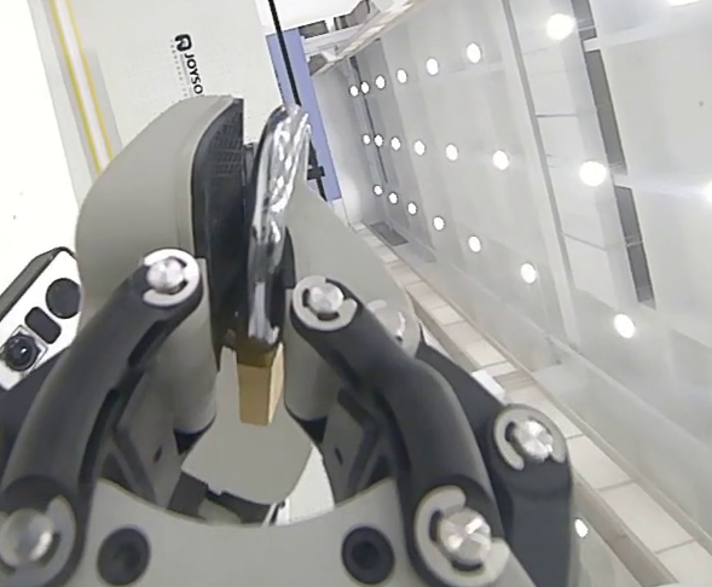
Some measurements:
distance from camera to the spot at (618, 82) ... 17 ft
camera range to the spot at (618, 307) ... 20 ft
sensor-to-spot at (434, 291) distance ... 26 ft
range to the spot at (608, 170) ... 18 ft
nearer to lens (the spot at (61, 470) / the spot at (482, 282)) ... the spot at (61, 470)
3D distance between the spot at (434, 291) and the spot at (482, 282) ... 2 ft
